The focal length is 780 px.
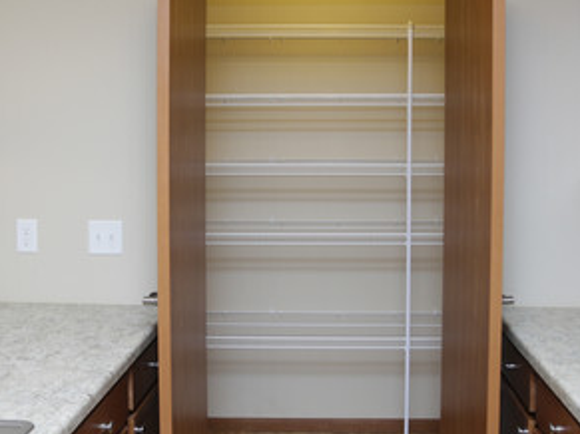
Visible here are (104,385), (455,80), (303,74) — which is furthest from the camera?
(303,74)

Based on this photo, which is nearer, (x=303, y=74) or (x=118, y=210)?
(x=118, y=210)

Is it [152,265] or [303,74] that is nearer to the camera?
[152,265]

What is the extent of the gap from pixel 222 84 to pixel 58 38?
106 cm

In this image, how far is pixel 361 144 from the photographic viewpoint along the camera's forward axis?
141 inches

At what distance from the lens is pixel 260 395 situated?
3.68 m

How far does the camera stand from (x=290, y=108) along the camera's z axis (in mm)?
3600

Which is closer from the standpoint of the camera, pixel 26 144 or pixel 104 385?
pixel 104 385

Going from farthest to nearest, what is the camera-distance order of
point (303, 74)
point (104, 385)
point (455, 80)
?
point (303, 74) → point (455, 80) → point (104, 385)

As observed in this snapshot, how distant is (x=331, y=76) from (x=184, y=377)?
1848 mm

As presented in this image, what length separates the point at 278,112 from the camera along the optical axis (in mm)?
3609

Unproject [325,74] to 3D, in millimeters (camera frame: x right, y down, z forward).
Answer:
(165, -645, 3592)

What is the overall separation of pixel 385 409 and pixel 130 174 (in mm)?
1757

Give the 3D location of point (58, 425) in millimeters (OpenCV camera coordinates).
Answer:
(-433, 392, 1452)

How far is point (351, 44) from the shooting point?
11.7ft

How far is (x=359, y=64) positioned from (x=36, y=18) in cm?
148

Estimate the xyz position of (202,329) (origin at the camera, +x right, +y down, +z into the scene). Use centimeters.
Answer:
(-28, 36, 245)

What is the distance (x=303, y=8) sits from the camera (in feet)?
11.8

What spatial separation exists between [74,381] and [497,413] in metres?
1.06

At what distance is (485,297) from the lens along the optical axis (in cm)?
200

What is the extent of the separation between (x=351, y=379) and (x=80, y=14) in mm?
2016

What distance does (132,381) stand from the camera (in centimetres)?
204

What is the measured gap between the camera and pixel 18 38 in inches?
104
